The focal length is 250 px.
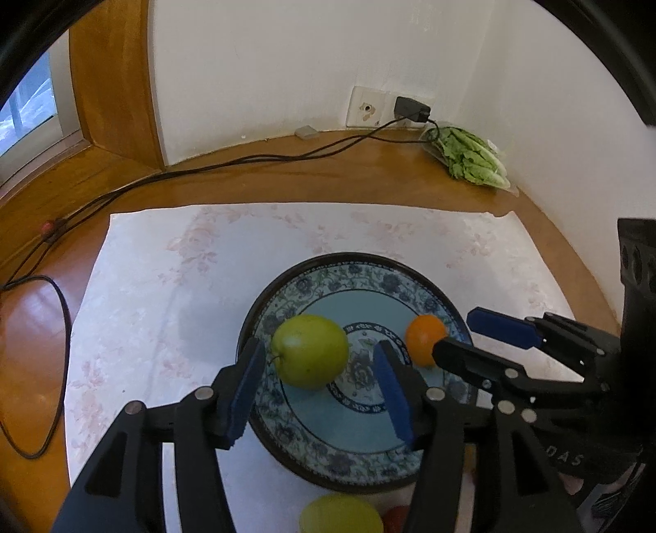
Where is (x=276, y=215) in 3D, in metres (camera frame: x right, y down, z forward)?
(-0.044, -0.066, 0.247)

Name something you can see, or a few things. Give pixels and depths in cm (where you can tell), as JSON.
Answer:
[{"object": "green apple", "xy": [310, 350], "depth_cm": 12.5}, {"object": "white floral cloth", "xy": [164, 287], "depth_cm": 17.7}, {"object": "black cable", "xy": [246, 158]}, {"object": "wooden counter", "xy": [287, 180], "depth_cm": 29.5}]

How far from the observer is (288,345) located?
0.417 ft

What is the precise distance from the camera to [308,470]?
4.36 inches

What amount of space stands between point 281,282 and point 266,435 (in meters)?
0.102

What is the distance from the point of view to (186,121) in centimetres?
25.3

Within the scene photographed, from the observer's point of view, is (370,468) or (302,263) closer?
(370,468)

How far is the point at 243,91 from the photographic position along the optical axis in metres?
0.266

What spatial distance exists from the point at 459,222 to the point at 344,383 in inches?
10.29

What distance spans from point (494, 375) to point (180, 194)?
330 mm

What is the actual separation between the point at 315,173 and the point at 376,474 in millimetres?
325

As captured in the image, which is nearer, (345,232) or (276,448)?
(276,448)

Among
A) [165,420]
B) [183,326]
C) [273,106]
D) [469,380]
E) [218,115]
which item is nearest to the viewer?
[165,420]

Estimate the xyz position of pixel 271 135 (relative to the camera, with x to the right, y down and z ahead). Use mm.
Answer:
(-77, -233, 354)

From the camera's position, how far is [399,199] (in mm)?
306

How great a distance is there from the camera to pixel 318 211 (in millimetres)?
259

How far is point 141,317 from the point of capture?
15.8cm

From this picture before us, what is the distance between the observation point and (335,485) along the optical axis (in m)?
0.105
